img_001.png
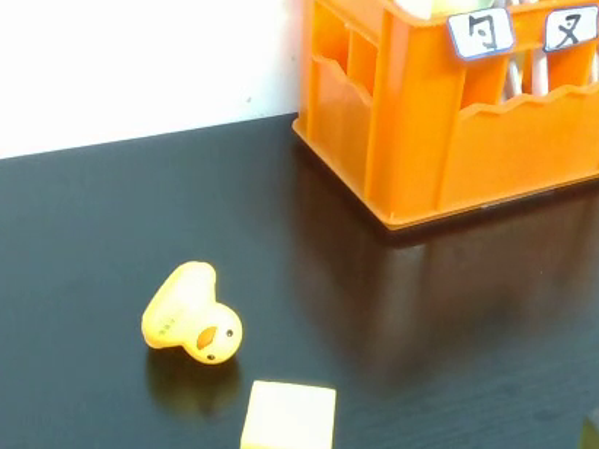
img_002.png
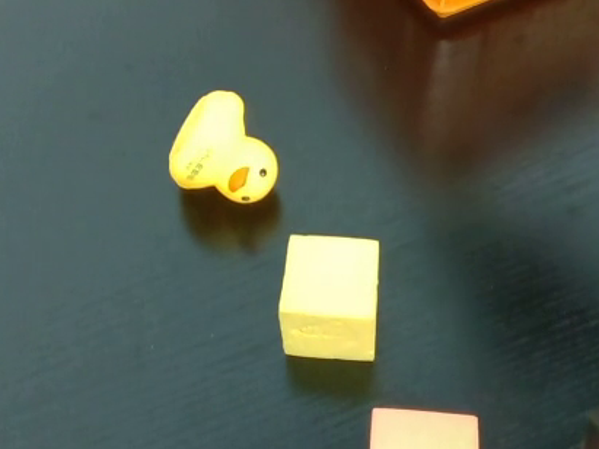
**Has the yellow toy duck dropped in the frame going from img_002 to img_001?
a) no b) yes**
b

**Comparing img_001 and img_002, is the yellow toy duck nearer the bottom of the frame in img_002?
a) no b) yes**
a

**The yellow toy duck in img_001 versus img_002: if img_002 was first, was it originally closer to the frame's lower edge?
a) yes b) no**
b

